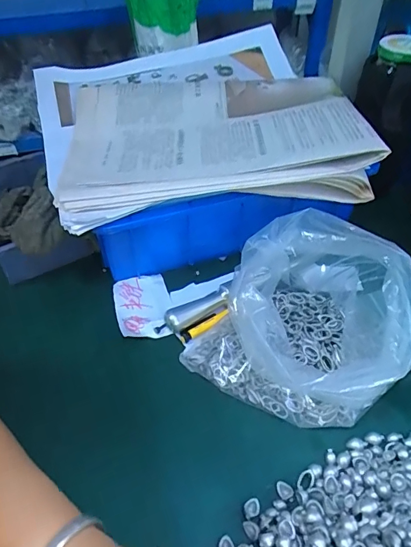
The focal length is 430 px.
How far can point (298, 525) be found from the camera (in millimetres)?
277

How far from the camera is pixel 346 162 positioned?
1.170 feet

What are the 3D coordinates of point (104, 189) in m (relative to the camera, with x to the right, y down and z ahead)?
(-0.087, -0.072, 0.370)

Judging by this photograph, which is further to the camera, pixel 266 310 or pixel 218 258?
pixel 218 258

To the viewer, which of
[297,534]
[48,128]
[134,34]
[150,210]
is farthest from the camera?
[134,34]

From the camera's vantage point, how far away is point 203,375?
0.359m

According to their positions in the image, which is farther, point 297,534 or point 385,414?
point 385,414

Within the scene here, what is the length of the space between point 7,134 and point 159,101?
2.066 meters

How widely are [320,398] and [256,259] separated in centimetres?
12.1

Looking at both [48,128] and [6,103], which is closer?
[48,128]

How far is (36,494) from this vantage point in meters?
0.241

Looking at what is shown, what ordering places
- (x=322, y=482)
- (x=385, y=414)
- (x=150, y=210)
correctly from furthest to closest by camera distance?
(x=150, y=210)
(x=385, y=414)
(x=322, y=482)

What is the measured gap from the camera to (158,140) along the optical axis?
0.423 meters

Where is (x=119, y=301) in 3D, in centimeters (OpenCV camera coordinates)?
(-8.2, 2.7, 41.3)

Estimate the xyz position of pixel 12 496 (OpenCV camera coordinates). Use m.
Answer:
(-0.105, 0.122, 0.235)

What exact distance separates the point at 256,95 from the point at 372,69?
0.119 meters

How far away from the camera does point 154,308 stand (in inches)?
16.17

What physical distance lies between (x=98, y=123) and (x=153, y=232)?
0.140 metres

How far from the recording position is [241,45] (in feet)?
1.683

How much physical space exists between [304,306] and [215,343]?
3.32 inches

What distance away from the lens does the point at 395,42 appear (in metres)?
0.409

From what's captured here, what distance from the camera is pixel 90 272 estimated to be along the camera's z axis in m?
0.442

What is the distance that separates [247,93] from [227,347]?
0.277 meters
